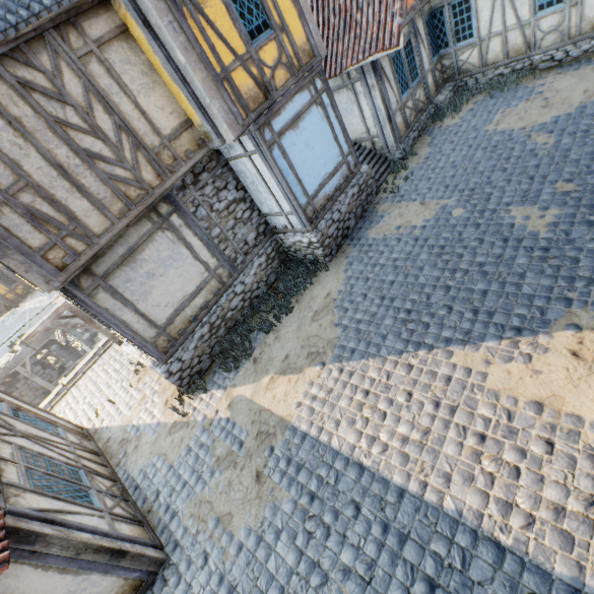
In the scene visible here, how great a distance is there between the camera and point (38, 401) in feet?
60.9

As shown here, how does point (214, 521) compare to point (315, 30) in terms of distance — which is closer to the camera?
point (214, 521)

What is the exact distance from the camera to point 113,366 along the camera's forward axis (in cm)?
1168

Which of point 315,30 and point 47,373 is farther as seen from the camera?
point 47,373

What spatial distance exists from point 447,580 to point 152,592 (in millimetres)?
4906

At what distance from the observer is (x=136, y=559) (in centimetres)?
537

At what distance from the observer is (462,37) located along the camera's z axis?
11.7m

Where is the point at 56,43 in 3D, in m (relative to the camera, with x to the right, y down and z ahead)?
(-3.98, -4.20, 5.64)

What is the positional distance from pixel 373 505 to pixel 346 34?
11.8 m

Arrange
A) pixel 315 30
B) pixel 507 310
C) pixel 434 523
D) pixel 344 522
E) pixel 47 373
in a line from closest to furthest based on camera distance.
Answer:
1. pixel 434 523
2. pixel 344 522
3. pixel 507 310
4. pixel 315 30
5. pixel 47 373

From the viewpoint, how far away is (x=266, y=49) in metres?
7.48

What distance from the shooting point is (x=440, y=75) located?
12602 mm

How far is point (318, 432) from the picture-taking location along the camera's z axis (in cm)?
600

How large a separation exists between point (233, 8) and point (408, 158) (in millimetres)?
6919

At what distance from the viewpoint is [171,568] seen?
5.63m

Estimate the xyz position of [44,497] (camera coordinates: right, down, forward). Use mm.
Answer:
(-3990, 3172, 5160)

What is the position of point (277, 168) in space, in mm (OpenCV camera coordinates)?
(-449, -3098, 7956)

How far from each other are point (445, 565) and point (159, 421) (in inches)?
276

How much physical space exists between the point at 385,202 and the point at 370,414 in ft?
22.5

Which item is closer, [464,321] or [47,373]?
[464,321]

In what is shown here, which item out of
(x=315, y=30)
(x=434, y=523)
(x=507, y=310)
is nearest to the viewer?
(x=434, y=523)

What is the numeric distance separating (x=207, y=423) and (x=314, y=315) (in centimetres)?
361

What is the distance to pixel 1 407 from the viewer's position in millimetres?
7398
